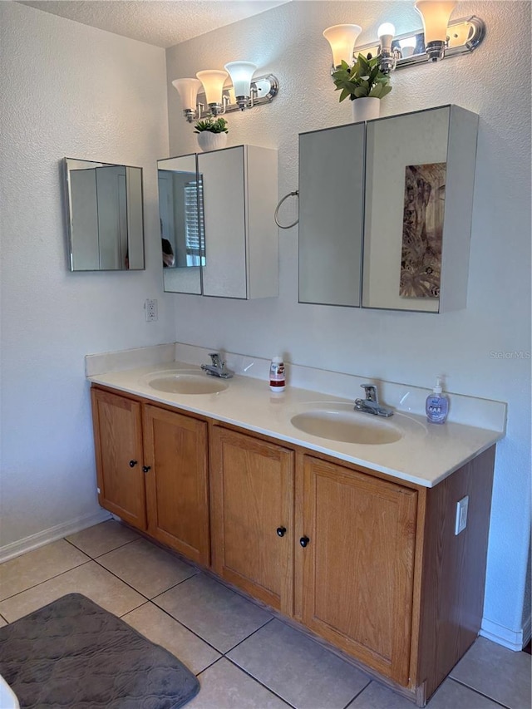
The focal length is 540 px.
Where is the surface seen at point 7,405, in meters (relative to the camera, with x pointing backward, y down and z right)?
(-2.44, 0.23, -1.16)

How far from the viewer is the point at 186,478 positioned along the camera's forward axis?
7.44ft

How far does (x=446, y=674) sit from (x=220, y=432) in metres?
1.12

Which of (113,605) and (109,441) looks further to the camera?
(109,441)

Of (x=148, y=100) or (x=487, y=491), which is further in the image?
(x=148, y=100)

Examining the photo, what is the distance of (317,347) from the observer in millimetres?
2361

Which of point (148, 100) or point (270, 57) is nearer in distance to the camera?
point (270, 57)

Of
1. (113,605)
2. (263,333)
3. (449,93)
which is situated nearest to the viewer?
(449,93)

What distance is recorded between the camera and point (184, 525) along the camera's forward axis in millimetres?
2320

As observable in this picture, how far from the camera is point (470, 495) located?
5.76 ft

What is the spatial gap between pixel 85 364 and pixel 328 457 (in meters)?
1.48

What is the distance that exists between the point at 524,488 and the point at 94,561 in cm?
186

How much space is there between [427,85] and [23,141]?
1673 millimetres

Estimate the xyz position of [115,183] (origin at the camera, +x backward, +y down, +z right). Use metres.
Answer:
(-2.65, -0.83, -0.74)

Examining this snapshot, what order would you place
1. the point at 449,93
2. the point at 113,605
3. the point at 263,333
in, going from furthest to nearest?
the point at 263,333 > the point at 113,605 > the point at 449,93

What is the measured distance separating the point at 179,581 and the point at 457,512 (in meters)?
1.27

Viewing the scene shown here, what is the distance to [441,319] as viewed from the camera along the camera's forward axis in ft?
6.40

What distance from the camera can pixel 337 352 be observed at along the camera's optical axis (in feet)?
7.52

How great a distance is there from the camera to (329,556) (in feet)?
5.82

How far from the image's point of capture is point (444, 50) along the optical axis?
1.79 meters

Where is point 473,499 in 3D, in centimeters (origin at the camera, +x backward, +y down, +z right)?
(-178, 48, 68)

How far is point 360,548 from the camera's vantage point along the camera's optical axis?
5.52ft

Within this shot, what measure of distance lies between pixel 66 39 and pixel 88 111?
11.8 inches
